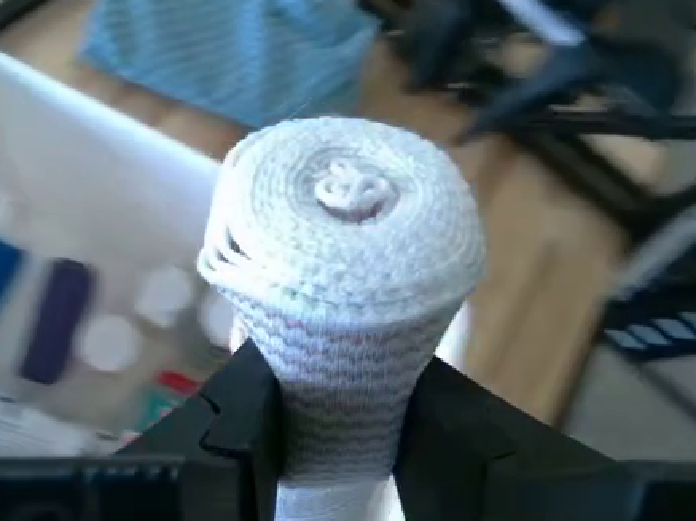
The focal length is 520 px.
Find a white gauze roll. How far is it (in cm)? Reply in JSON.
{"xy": [341, 257], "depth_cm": 6.9}
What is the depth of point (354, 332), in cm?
6.8
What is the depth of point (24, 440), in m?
0.38
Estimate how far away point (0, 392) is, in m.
0.39
